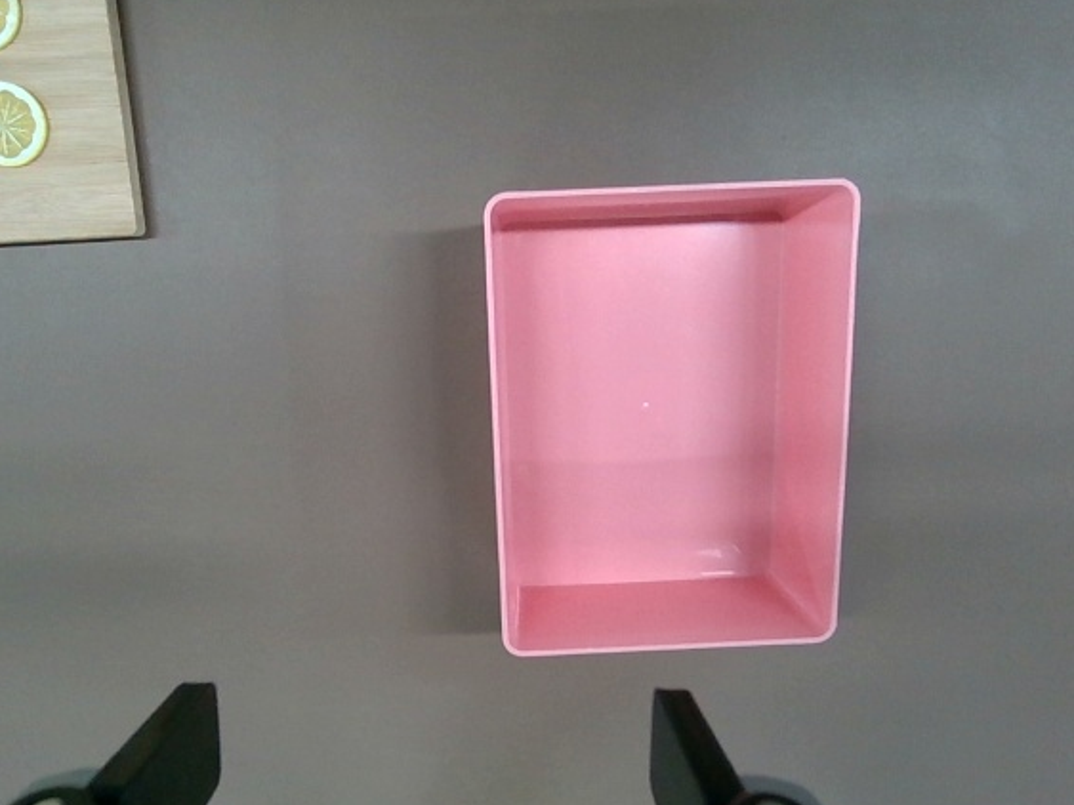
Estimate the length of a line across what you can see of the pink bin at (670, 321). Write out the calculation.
Actual size ≈ 25.5 cm
Opposite edges: (495, 424), (847, 410)
Size in the image = √((847 − 495)² + (424 − 410)²) = 352 px
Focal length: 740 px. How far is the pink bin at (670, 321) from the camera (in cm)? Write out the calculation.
Depth = focal length × actual size / size in the image = 740 × 25.5 / 352 = 53.6 cm
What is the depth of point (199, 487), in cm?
61.0
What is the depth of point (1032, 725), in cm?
65.1
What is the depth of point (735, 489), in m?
0.608
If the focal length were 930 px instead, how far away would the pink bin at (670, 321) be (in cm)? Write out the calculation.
Depth = focal length × actual size / size in the image = 930 × 25.5 / 352 = 67.4 cm
